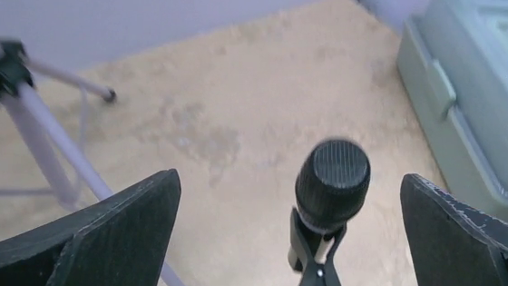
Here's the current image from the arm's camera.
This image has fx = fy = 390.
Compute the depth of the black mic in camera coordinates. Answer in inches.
Around 8.7 inches.

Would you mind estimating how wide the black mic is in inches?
Around 1.6 inches.

